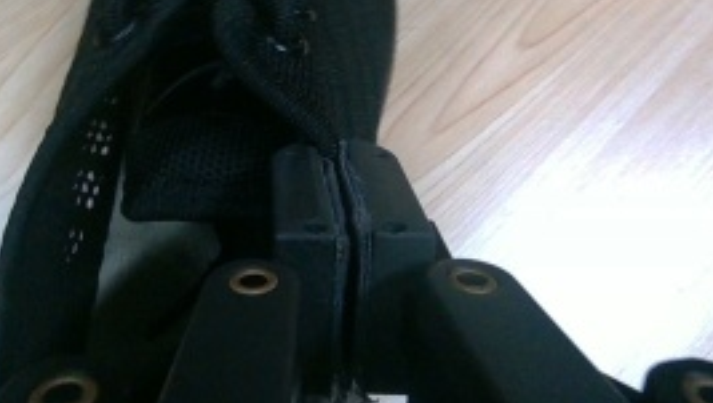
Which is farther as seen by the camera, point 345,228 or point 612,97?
point 612,97

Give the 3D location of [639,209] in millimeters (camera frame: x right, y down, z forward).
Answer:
(98, 2, 219)

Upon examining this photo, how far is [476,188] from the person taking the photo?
213 millimetres

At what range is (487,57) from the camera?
0.741 feet

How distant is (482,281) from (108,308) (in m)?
0.147

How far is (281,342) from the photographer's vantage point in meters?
0.064

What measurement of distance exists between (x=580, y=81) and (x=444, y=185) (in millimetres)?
68

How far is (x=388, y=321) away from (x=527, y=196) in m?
0.141

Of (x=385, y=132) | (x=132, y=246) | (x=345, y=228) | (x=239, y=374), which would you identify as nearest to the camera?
(x=239, y=374)

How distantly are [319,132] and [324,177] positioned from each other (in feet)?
0.066

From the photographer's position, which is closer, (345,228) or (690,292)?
(345,228)

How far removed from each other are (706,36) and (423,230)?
0.210 m

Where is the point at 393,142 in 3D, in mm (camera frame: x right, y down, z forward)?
(13, -21, 213)

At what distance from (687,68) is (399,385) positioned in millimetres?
205

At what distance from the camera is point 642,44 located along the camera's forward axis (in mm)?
236

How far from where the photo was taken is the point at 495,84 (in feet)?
0.734

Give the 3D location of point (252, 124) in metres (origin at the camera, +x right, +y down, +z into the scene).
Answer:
(-0.025, -0.019, 0.138)

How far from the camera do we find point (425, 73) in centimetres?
22.1

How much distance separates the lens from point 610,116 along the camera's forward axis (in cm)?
22.7

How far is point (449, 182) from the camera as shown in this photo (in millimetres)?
212

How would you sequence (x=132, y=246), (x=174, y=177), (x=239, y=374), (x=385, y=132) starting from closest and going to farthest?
(x=239, y=374)
(x=174, y=177)
(x=132, y=246)
(x=385, y=132)

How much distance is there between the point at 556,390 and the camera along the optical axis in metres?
0.060

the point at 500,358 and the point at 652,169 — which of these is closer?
the point at 500,358
